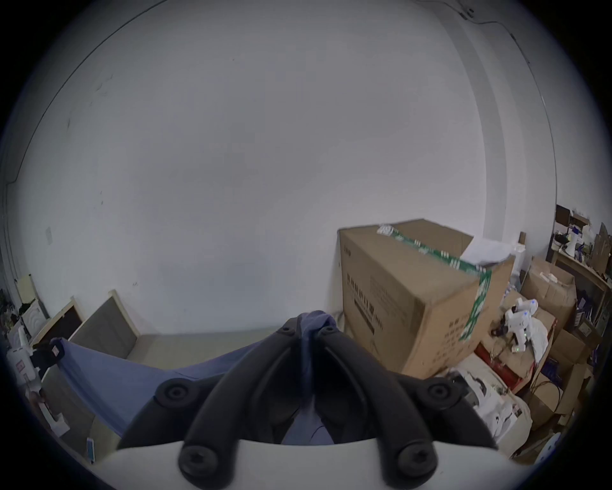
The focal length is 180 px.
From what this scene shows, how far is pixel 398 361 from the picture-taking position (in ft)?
1.43

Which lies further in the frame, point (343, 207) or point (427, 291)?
point (343, 207)

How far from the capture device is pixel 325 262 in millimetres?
927

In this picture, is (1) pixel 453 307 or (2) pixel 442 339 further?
(2) pixel 442 339

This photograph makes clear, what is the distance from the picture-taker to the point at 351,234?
81.2 centimetres

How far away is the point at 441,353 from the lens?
0.41 metres

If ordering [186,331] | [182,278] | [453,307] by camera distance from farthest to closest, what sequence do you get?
1. [186,331]
2. [182,278]
3. [453,307]

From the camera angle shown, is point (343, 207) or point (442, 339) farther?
point (343, 207)

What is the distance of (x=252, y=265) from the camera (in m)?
0.87

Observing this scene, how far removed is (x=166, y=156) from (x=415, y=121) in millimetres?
1327

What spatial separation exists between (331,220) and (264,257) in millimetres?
377

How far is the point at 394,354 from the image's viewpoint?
1.514 feet

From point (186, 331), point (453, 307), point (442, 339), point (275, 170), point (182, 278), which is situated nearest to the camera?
point (453, 307)

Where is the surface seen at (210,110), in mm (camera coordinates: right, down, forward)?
(-439, -620, 606)

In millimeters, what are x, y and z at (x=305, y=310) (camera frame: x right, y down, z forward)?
(0, 378, 1000)

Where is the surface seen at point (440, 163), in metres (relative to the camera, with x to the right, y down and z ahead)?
(0.839, -0.507, 0.844)

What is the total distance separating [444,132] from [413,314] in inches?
45.98

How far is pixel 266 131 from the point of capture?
689mm

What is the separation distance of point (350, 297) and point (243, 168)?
79.4 cm

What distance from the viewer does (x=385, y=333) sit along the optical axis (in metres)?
0.52

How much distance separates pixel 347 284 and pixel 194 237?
2.619ft

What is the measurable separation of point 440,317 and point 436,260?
0.679 feet

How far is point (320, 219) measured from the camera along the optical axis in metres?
0.85
